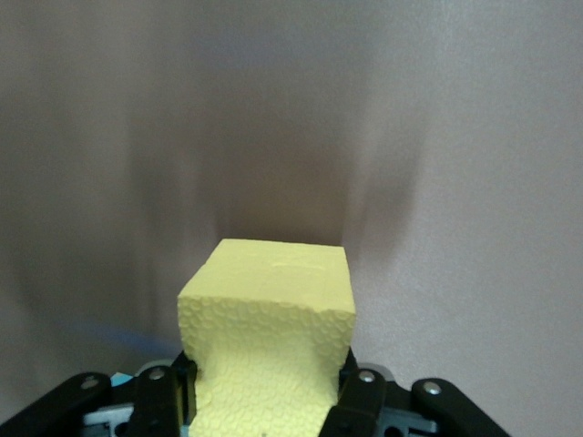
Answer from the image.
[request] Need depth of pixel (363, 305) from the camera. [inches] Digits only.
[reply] 7.3
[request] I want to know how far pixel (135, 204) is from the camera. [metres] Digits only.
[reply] 0.193
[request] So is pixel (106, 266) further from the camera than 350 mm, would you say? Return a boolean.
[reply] False
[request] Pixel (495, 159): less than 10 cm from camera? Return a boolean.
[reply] False
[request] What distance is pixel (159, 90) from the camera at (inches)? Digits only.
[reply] 7.0
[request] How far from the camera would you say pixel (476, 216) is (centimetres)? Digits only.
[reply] 16.7
